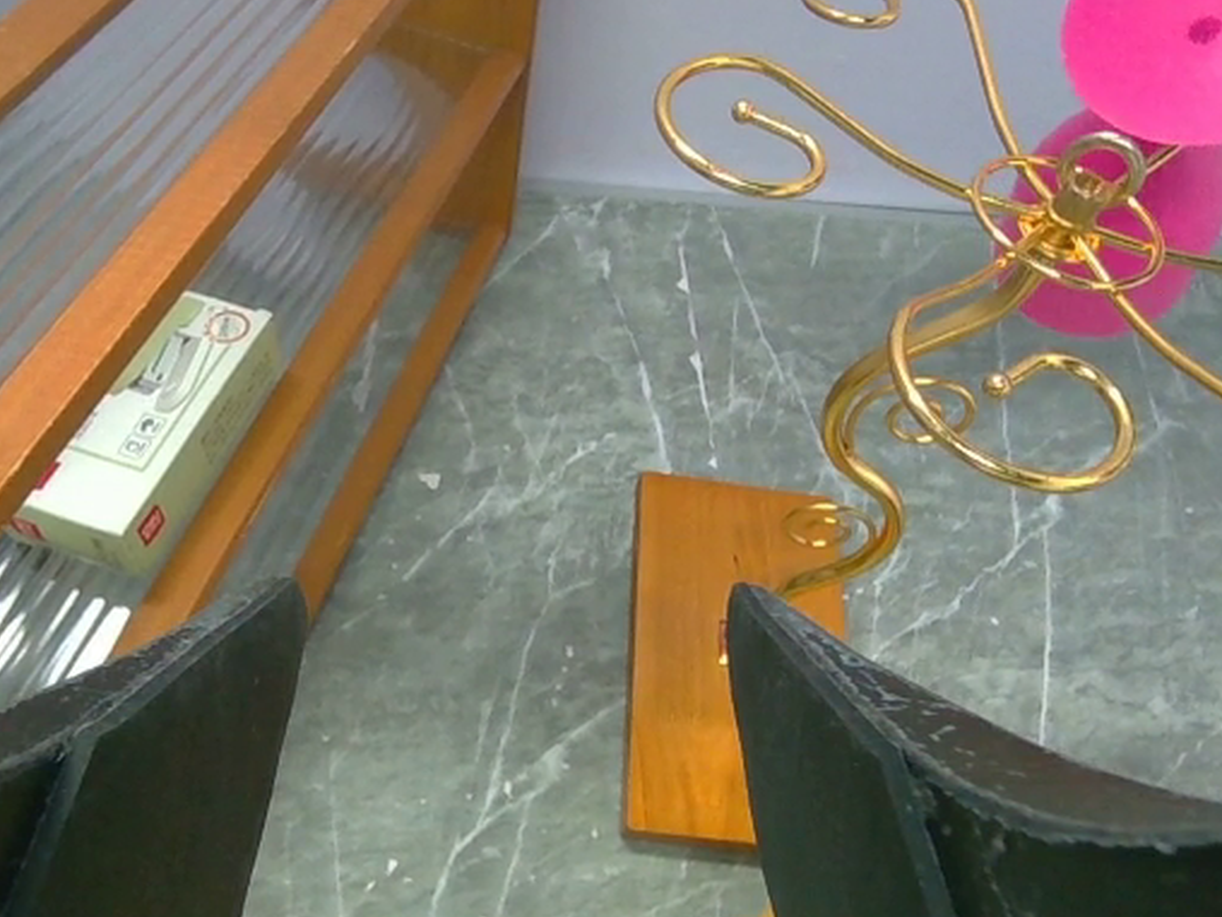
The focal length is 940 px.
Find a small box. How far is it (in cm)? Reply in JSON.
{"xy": [126, 487], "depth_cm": 32.9}
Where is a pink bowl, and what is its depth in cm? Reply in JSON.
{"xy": [1184, 54], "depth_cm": 27.1}
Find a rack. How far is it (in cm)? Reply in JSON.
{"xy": [248, 102], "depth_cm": 29.4}
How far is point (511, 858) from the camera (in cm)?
46.0
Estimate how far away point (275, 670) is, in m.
0.136
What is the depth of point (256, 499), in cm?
36.8
